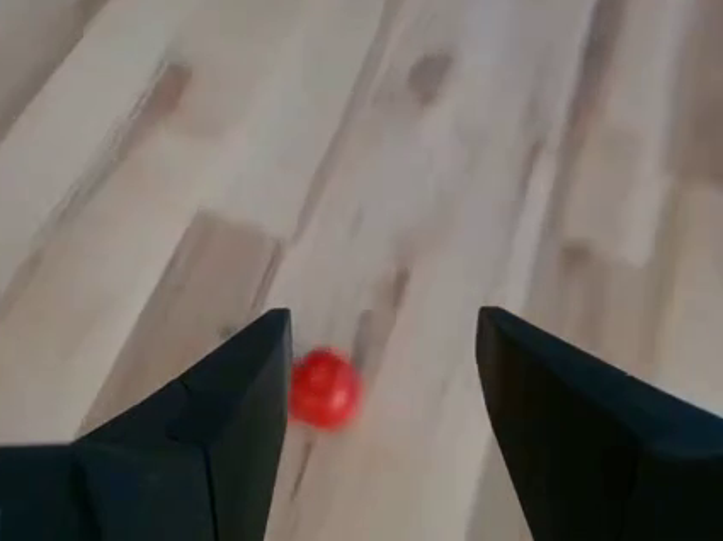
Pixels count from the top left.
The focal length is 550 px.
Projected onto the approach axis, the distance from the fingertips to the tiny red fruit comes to 6.1cm.
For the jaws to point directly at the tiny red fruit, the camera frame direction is down.
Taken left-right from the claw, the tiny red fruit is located 1.2cm to the left.
